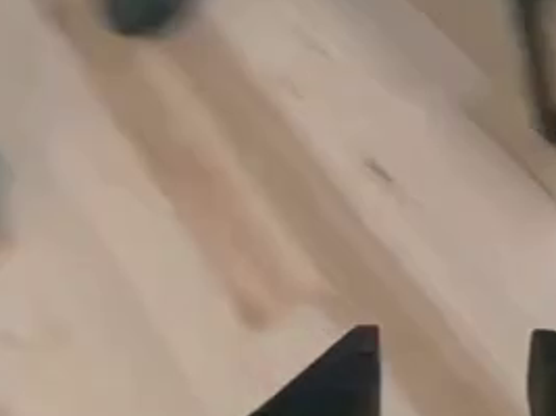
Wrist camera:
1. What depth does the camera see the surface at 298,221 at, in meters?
0.355 m
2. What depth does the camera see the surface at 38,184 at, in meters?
0.430 m
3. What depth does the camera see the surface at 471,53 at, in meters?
0.345 m
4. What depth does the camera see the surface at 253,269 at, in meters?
0.357 m
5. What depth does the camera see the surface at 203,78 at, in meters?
0.408 m
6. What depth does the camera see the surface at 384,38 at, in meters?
0.368 m
